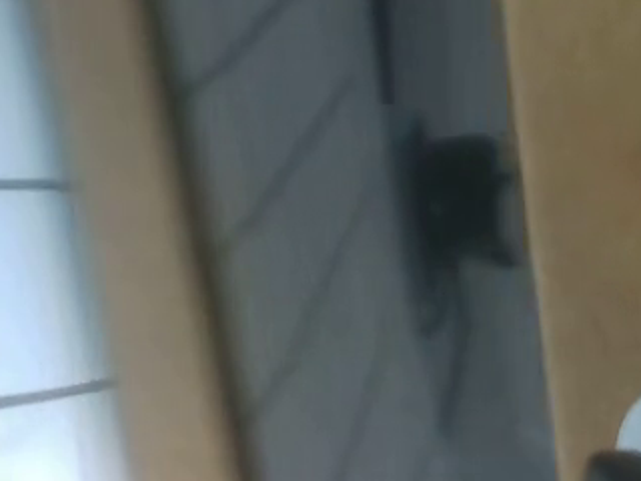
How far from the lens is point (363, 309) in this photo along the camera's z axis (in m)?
0.265

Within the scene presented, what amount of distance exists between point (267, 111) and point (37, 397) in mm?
85

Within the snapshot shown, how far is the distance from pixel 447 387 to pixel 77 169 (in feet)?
0.333

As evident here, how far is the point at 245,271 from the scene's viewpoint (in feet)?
0.904

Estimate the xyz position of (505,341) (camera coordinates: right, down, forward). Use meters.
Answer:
(0.038, 0.021, 0.252)

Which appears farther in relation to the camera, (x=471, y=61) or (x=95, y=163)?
(x=95, y=163)

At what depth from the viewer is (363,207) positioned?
0.261m

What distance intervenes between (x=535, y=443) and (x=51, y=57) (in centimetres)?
14.1

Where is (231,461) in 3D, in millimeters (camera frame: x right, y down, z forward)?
(-21, 52, 283)

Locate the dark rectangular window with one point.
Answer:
[375,317]

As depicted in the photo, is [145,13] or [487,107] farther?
[145,13]

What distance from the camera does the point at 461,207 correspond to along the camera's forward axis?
252mm

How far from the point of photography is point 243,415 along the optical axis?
281 millimetres

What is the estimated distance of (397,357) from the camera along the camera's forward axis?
0.263 meters

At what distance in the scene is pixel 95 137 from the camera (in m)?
0.283

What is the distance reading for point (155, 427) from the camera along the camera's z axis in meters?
0.289

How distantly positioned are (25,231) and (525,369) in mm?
119
